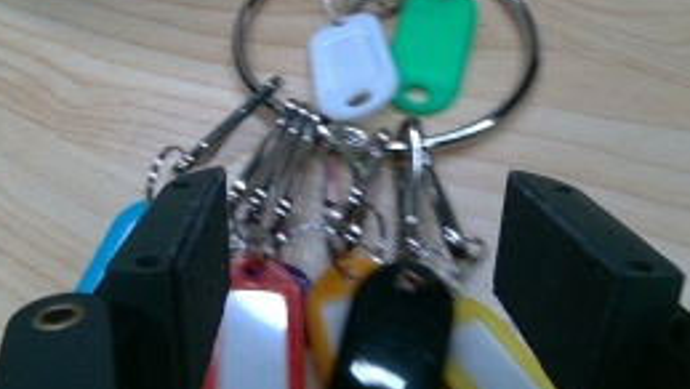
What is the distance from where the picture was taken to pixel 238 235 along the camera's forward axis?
0.140 metres

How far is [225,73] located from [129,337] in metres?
0.113

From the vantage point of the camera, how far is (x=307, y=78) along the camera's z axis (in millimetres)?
167

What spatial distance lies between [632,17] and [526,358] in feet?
0.377

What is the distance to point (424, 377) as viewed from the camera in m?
0.110

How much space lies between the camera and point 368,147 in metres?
0.153

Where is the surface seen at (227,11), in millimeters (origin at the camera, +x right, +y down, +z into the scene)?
(-37, -58, 181)

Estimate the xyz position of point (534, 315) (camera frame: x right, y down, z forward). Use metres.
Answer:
(0.028, 0.018, 0.088)

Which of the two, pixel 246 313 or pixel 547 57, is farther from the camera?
pixel 547 57

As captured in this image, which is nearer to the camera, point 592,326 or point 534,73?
point 592,326

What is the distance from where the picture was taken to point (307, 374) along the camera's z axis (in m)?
0.124

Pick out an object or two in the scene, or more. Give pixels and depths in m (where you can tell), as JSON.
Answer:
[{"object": "black tag", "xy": [379, 366], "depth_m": 0.110}, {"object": "red tag", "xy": [251, 377], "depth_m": 0.112}, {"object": "green tag", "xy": [435, 41], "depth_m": 0.168}, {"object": "large metal key ring", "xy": [515, 22]}, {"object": "white tag", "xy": [355, 67], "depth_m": 0.161}]

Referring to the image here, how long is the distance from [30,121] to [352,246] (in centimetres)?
9.9

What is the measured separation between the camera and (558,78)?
167 mm

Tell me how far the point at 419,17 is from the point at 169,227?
0.119 metres

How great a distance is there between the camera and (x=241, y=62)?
6.60 inches

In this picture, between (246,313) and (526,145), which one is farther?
(526,145)

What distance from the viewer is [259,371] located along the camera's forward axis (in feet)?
0.370
